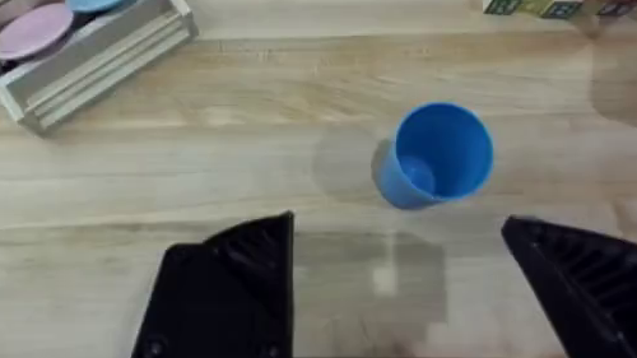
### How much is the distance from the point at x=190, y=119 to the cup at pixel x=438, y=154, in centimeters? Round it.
24 cm

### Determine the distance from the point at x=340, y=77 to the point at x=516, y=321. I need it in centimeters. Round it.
29 cm

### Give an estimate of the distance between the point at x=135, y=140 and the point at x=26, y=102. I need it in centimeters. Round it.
10 cm

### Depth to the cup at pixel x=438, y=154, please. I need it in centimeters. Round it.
43 cm

